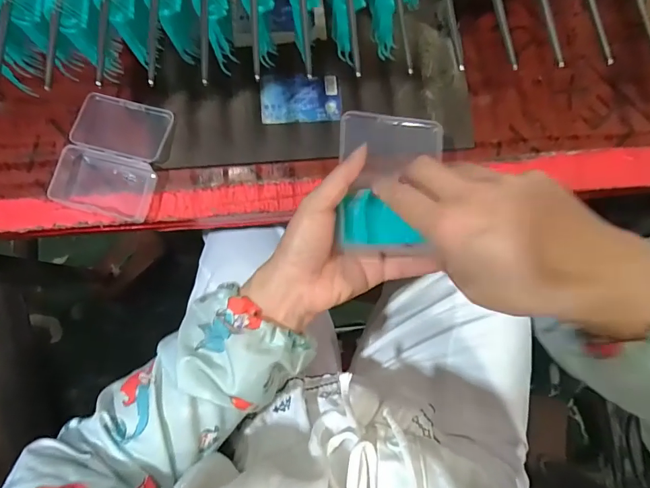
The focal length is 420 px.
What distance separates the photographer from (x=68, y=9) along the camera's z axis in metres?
0.240

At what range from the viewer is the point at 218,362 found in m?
0.292

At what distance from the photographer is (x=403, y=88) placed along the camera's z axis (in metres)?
0.407

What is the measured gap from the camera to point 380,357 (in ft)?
1.636

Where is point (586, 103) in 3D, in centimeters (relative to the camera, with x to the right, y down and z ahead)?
(24.9, -13.5, 42.6)

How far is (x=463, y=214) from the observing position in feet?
0.799

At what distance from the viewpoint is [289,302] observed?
310mm

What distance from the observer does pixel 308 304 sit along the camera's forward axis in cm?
31.5

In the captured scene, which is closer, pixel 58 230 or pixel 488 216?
pixel 488 216

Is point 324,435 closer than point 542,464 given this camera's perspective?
Yes

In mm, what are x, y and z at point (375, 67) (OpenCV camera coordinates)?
(47, -168, 408)

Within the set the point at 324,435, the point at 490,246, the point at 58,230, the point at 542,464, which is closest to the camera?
the point at 490,246

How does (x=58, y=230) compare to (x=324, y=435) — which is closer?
(x=324, y=435)

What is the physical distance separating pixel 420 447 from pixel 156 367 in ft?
0.616

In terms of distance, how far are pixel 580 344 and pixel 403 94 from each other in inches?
10.61

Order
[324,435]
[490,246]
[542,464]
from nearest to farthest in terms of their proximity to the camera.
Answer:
[490,246], [324,435], [542,464]

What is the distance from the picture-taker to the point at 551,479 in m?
0.977

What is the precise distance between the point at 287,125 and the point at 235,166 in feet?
0.204

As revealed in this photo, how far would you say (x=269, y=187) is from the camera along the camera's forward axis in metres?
0.388

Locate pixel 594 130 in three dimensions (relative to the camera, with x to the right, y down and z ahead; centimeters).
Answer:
(25.4, -10.8, 42.2)

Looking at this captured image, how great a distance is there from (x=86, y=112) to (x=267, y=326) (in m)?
0.265

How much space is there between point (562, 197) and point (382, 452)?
0.176 meters

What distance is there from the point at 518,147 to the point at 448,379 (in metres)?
0.245
